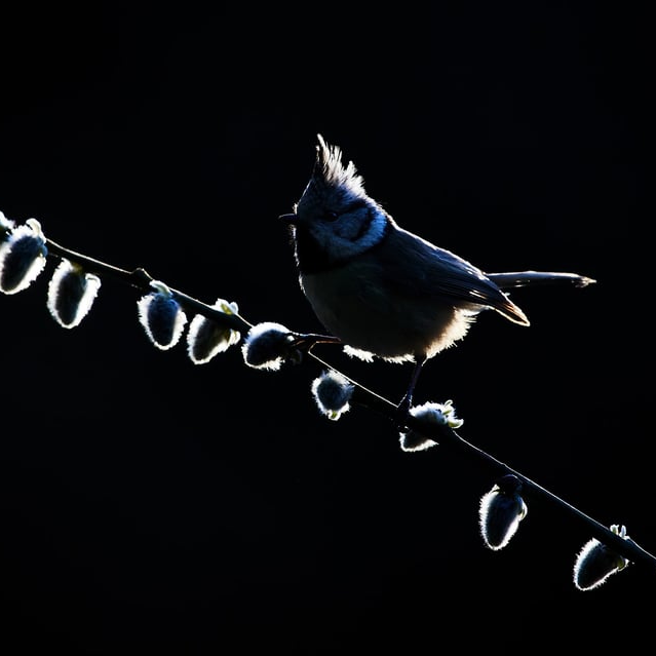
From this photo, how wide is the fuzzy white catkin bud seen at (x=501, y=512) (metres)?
0.015 m
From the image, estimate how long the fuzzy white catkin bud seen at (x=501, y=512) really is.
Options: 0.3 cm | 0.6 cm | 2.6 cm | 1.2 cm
2.6 cm
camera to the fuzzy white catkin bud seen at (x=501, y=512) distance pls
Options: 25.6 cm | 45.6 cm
45.6 cm
